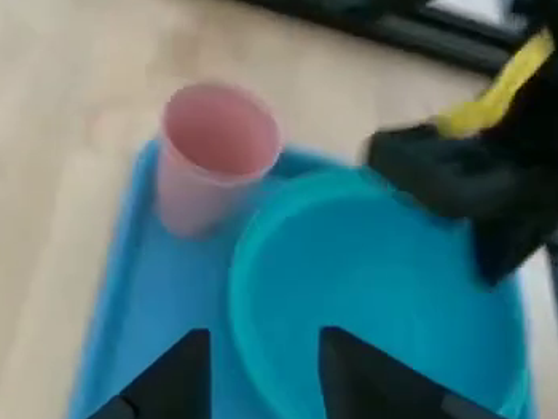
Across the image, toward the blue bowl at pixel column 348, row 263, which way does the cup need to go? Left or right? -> right
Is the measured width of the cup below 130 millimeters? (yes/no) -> Yes
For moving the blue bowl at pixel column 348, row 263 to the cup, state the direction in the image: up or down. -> up
